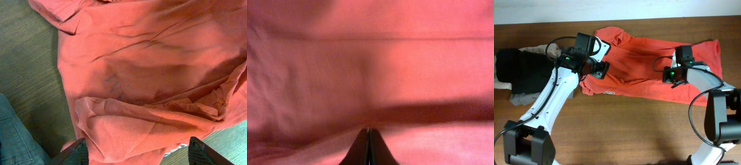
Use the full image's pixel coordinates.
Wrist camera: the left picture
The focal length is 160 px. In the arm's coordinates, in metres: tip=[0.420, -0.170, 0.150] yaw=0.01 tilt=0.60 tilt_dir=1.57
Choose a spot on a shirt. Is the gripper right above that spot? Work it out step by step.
Shirt: at (144, 89)
Where the gripper would land: (137, 124)
Offset right in the image ≈ 0.010 m
Offset up in the image ≈ 0.055 m
Image right, in the arm's axes = (cos(yaw), sin(yaw)) = (cos(0.01), sin(0.01)) = (1.000, 0.010)
Image up, in the arm's axes = (-sin(yaw), cos(yaw)) = (-0.010, 1.000)
Move = offset right · image right + offset up · image up = 0.010 · (1.000, 0.010) + 0.055 · (-0.010, 1.000) = (0.009, 0.055) m
Goal = tip + move = (0.420, -0.170) + (0.009, 0.055) = (0.429, -0.115) m
Distance to move = √(0.009² + 0.055²) = 0.056 m
Lined up (within 0.02 m)? 0.056 ≥ 0.02, so no
